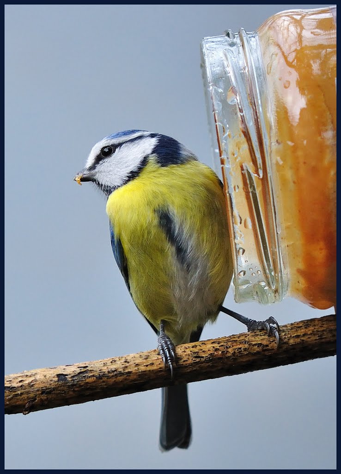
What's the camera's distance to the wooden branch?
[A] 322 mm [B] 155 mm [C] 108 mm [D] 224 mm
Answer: D
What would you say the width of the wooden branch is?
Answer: 11 mm
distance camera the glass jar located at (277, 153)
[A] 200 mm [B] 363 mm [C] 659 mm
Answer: A
